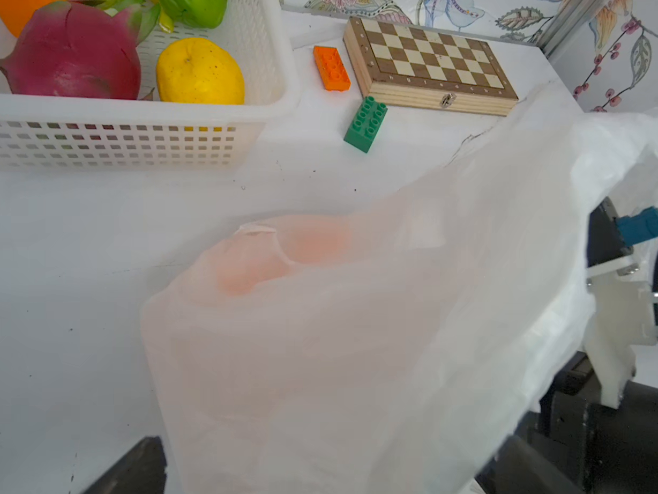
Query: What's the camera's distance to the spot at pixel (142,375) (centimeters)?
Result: 25.6
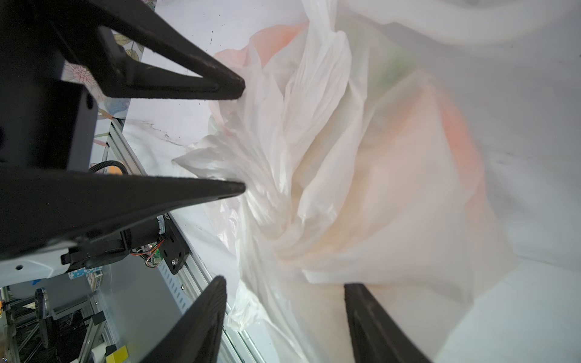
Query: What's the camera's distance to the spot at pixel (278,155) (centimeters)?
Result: 10.5
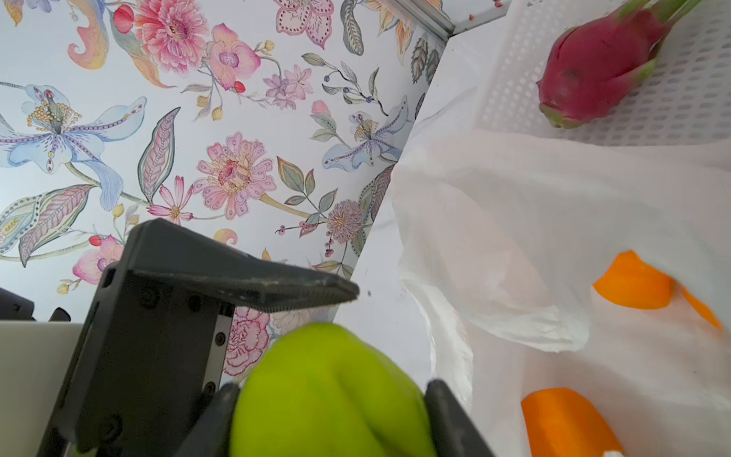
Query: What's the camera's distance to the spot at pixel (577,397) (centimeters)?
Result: 33.1
